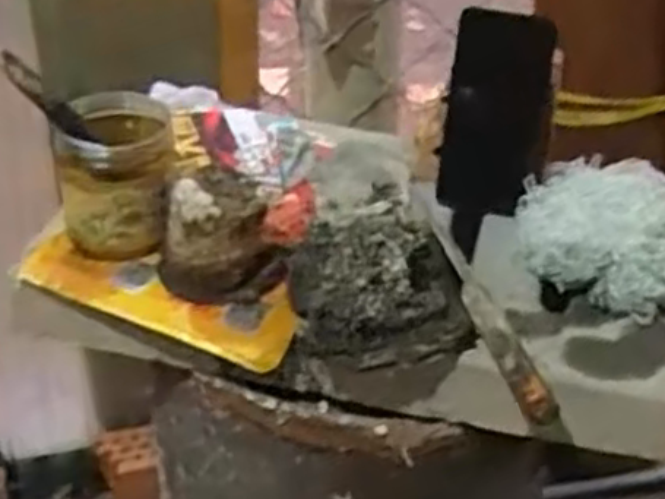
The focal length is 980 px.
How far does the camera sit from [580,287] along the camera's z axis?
0.71 m

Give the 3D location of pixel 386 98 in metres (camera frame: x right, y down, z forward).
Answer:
(0.087, -0.241, 1.553)

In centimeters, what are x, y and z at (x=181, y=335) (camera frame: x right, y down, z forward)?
(-10.3, 5.9, 68.2)

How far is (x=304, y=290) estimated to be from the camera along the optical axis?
68.6 cm

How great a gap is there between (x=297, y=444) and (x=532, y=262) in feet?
0.72

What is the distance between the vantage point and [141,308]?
697mm

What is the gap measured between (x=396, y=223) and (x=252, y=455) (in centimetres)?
20.9

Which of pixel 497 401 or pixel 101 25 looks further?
pixel 101 25

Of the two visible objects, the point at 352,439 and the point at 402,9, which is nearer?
the point at 352,439

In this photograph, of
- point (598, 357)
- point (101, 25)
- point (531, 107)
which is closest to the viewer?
point (598, 357)

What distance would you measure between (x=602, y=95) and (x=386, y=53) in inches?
13.17

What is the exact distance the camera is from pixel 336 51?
58.91 inches

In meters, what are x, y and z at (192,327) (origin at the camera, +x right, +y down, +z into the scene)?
(-0.097, 0.053, 0.687)

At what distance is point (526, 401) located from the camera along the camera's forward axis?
1.990 feet

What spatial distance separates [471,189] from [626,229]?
0.538ft

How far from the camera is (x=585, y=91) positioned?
1425 mm

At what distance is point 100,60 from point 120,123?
762 mm

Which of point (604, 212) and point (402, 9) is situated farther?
point (402, 9)

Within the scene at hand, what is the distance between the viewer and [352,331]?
2.146ft

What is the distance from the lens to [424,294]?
2.199 ft

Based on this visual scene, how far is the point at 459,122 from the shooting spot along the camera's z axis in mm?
794

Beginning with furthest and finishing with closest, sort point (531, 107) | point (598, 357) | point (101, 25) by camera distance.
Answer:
point (101, 25) → point (531, 107) → point (598, 357)

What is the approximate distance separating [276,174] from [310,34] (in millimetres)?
728
